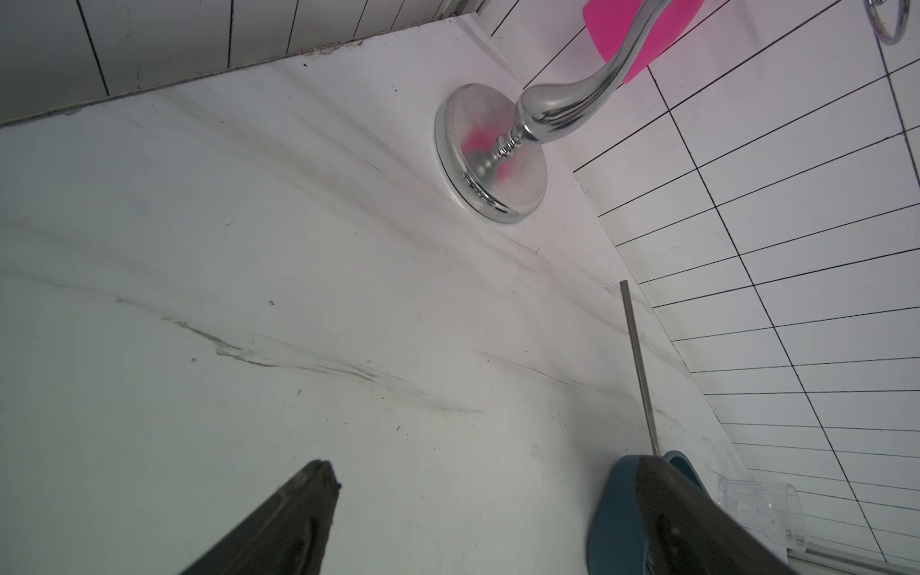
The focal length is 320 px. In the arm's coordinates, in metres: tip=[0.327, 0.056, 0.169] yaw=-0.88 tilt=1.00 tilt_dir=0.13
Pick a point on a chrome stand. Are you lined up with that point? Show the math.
Chrome stand: at (490, 132)
Going straight down, the gripper lands at: (319, 434)
Gap right in the image ≈ 0.130 m
Gap up in the image ≈ 0.281 m
Image right, in the arm's axes = (cos(yaw), sin(yaw)) = (cos(-0.88), sin(-0.88)) = (0.637, -0.771)
Image up, in the arm's axes = (-sin(yaw), cos(yaw)) = (0.771, 0.637)
Move = gap right · image right + gap up · image up = 0.130 · (0.637, -0.771) + 0.281 · (0.771, 0.637) = (0.299, 0.079) m
Goal = tip + move = (0.327, 0.056) + (0.299, 0.079) = (0.626, 0.135) m
Distance to move = √(0.299² + 0.079²) = 0.309 m
Lined up (within 0.02 m)? 0.309 ≥ 0.02, so no
